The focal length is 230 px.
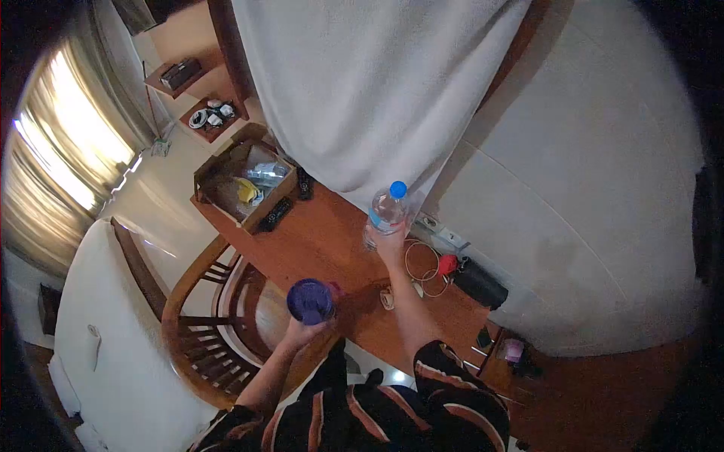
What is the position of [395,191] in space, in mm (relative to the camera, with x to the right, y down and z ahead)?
(75, -65, 441)

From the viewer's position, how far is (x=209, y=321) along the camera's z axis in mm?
760

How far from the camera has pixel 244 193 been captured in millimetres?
749

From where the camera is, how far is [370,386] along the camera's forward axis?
1152 millimetres

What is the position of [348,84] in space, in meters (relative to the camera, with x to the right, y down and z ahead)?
(-0.015, -0.251, 0.356)

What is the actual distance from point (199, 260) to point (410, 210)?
69.8cm

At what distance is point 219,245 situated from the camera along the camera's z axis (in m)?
0.748

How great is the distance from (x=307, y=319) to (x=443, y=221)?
46.0cm

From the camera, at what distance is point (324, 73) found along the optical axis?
36.2 cm

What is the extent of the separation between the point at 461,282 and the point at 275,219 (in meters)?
0.646

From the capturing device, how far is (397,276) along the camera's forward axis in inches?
21.38

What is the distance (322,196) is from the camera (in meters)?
0.778

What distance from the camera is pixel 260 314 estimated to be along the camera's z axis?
941mm

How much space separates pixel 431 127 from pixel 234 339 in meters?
1.072

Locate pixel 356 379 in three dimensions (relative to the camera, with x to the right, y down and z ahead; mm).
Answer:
(-6, 905, 1146)

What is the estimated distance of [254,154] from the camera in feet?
2.447
